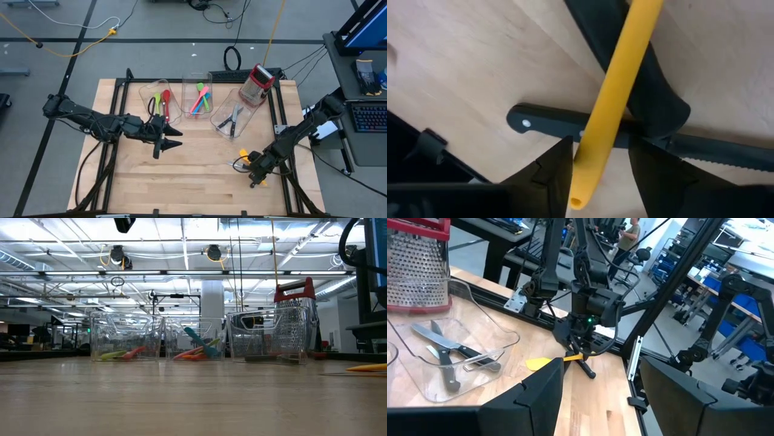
left/right + up/down from the gripper's centerline to the yellow handle near x=614, y=90
I need it in m. Return JSON. Positive means right and up.
=> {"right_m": 0.003, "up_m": 0.035}
